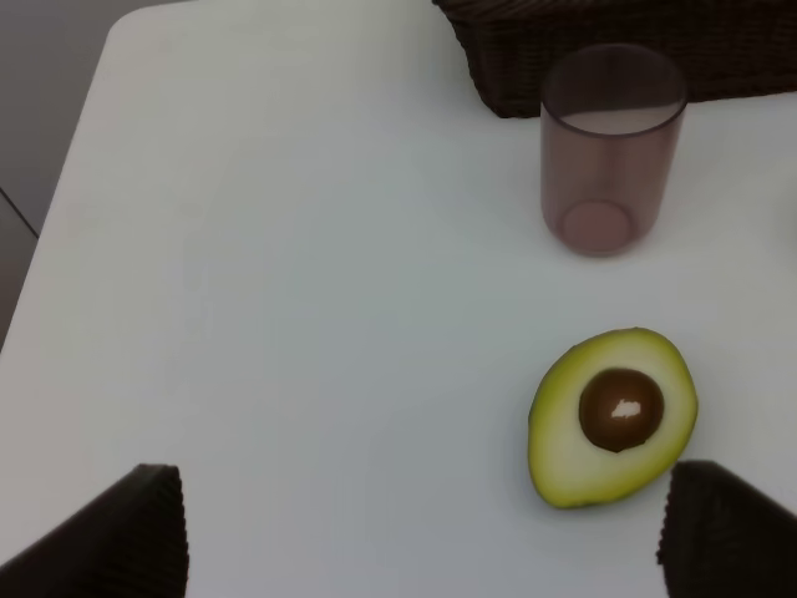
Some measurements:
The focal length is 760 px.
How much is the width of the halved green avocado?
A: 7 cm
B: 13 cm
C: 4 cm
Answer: A
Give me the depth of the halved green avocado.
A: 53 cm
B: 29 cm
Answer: B
